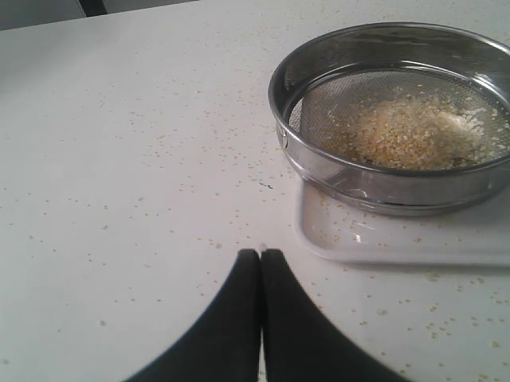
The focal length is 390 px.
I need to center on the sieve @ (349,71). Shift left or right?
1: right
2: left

1

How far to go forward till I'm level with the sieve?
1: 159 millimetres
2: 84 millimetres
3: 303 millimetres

3

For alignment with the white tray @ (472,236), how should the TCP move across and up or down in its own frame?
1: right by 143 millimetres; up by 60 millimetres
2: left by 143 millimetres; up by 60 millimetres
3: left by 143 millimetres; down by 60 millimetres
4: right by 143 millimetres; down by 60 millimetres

4

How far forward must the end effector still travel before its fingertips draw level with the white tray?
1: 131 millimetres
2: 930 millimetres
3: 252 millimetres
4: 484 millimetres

1

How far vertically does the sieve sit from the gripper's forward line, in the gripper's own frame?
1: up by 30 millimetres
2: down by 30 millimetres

1

